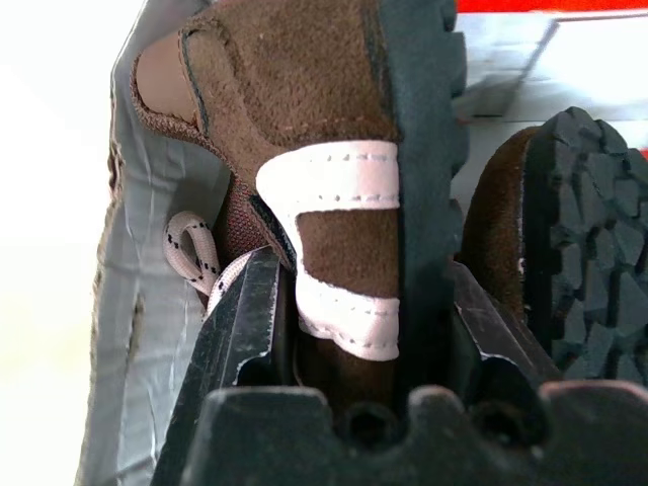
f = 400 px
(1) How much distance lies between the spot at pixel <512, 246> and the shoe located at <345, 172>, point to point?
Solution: 5.5 centimetres
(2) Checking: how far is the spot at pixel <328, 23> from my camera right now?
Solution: 6.0 centimetres
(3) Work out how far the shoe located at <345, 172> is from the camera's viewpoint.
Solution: 6.1 centimetres
